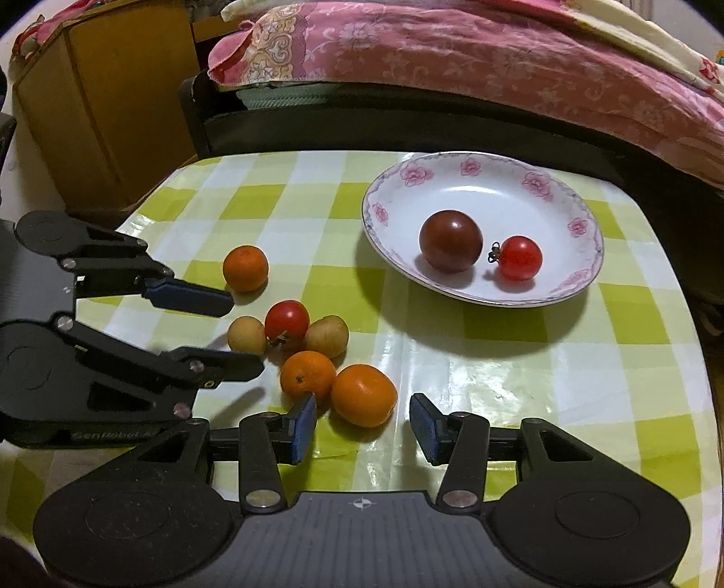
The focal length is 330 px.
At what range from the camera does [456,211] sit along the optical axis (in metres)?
0.203

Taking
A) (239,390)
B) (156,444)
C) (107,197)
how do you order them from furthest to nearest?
(107,197) > (239,390) > (156,444)

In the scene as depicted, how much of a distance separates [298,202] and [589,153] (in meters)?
0.308

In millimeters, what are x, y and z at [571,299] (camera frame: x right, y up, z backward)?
(146, 14, -205)

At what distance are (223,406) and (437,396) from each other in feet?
0.408

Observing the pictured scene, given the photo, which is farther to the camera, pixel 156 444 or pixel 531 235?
pixel 531 235

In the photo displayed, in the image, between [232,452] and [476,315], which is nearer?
[232,452]

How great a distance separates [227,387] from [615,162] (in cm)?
41.8

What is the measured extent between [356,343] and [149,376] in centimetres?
12.2

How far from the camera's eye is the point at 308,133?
1.147 feet

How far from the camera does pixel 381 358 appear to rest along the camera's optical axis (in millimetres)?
197

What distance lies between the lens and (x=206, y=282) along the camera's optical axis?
9.61 inches

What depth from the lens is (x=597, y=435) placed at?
14.8 centimetres

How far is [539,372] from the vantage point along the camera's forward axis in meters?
0.179

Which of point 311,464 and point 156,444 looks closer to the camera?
point 156,444

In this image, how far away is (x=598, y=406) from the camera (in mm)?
159

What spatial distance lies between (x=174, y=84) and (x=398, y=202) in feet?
2.549

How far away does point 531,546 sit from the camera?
0.130ft

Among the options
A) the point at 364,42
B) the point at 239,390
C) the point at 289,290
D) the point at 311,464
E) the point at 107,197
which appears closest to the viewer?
the point at 311,464

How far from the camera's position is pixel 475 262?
0.225 m

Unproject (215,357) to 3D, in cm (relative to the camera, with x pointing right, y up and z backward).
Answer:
(-7.1, -1.8, -14.9)

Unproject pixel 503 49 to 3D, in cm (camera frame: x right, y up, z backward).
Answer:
(13.6, 26.5, -22.8)

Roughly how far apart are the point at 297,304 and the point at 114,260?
0.109m
